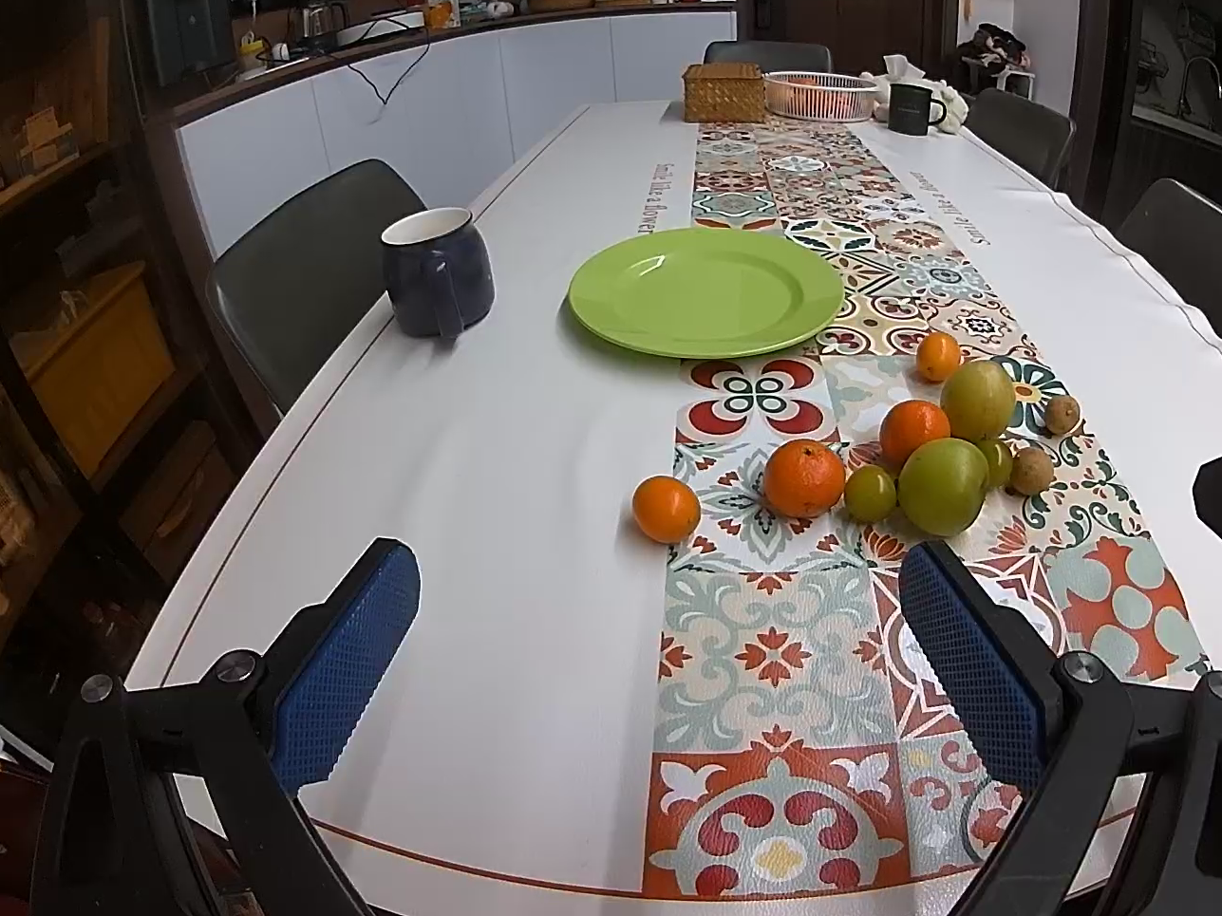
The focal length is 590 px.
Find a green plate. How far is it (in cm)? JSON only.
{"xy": [700, 292], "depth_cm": 48.0}
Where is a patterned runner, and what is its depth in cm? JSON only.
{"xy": [810, 763], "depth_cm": 18.7}
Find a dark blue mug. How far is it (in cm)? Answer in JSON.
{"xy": [436, 266], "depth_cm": 40.3}
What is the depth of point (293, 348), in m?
0.444
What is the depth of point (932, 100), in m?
0.973
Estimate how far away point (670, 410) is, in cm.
36.7
